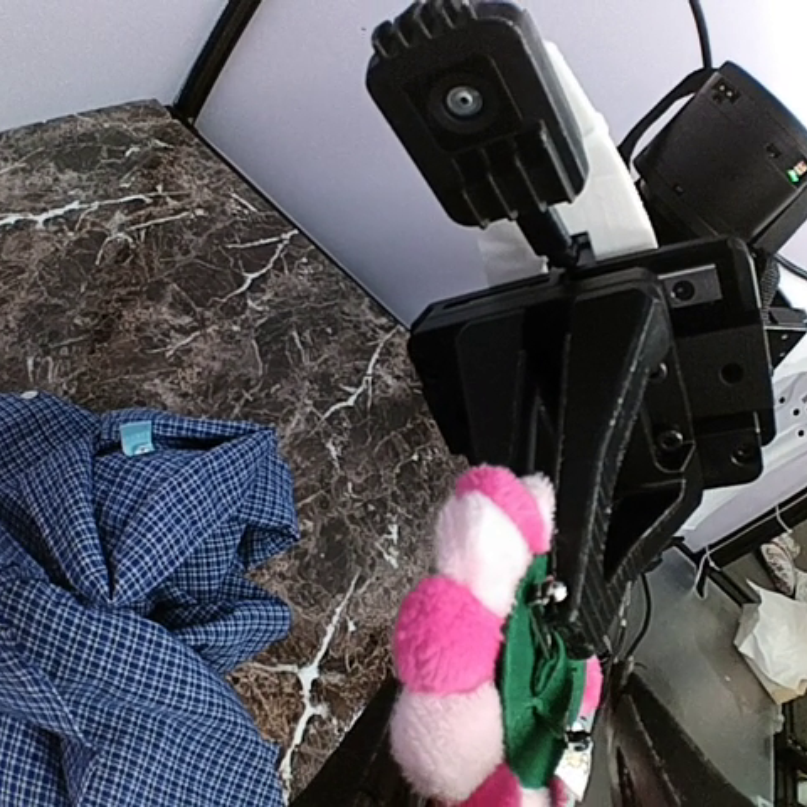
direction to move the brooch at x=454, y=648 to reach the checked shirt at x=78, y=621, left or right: left
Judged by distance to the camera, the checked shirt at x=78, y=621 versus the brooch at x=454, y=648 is farther.
